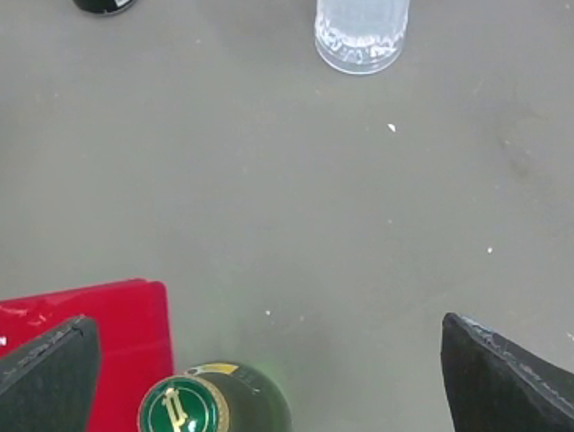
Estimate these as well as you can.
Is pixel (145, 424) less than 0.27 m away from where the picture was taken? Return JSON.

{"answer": true}

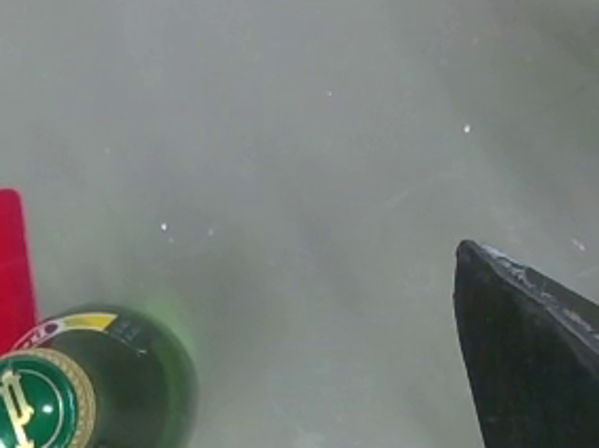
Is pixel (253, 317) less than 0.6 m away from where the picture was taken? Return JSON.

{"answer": true}

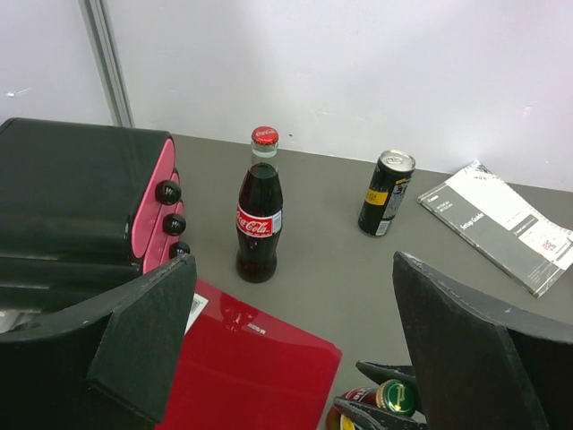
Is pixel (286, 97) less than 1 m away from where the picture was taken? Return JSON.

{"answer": true}

